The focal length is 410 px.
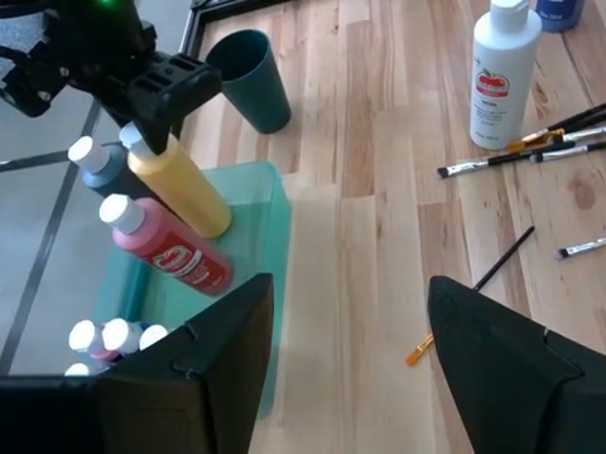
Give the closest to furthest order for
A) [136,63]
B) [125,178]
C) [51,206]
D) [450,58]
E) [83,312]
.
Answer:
[136,63] → [125,178] → [450,58] → [83,312] → [51,206]

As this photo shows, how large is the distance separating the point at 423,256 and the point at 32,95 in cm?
33.6

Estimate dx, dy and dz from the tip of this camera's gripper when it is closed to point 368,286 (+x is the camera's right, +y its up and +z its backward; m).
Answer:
(0.050, -0.039, -0.292)

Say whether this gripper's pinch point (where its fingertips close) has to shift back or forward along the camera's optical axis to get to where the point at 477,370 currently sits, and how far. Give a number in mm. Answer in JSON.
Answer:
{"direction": "back", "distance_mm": 31}

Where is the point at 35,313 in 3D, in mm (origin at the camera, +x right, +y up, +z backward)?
(-1081, -351, -1677)

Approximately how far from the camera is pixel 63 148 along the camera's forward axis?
7.004 ft

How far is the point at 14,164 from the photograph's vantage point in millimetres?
2212

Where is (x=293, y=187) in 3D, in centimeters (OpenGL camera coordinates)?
(-1.1, 4.7, -48.4)

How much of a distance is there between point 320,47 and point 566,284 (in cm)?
43.5

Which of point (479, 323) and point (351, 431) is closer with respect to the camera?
point (479, 323)

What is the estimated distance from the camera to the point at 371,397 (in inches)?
13.98

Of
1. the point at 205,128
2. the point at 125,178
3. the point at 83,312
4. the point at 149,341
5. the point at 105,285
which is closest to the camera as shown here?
the point at 149,341

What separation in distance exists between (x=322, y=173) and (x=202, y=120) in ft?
0.716

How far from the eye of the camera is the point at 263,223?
475mm

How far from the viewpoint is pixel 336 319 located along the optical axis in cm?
39.7

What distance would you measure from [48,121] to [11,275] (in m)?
0.928

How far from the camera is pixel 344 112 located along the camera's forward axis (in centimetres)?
51.0

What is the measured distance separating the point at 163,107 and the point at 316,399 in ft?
0.903

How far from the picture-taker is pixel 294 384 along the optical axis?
383 millimetres

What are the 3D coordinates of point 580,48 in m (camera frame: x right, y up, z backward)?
(0.308, 0.198, -0.440)

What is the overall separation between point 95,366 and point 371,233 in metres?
0.283

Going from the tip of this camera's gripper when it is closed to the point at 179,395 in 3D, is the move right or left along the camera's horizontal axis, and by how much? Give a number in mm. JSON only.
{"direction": "left", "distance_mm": 30}

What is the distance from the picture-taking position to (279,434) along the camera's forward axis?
14.44 inches

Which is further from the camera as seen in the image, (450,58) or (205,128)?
(205,128)

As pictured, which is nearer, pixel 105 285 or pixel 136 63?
pixel 136 63

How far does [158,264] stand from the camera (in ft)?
1.178

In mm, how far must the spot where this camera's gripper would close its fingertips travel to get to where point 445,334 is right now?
25
